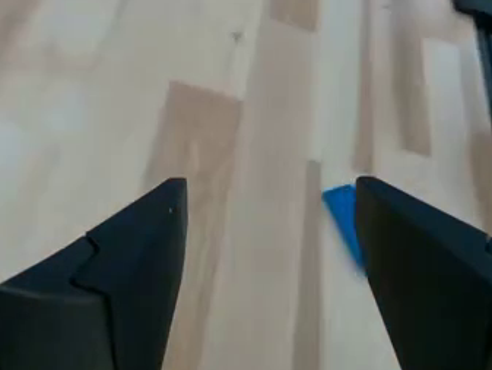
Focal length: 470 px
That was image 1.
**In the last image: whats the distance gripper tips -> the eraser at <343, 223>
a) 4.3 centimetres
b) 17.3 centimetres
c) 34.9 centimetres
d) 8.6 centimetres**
b

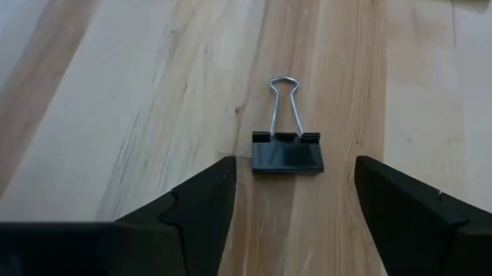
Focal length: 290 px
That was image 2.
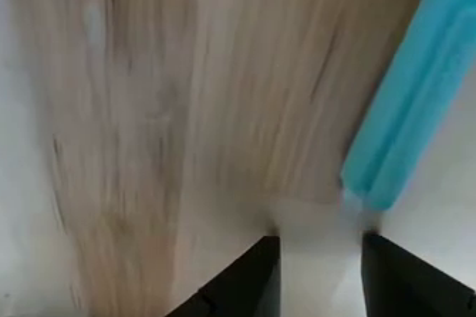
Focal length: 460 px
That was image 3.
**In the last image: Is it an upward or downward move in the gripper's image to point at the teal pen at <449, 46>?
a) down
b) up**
b

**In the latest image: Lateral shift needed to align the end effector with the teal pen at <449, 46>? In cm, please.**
right: 1.7 centimetres

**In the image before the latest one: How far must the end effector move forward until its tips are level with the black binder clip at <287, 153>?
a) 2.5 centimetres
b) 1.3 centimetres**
a

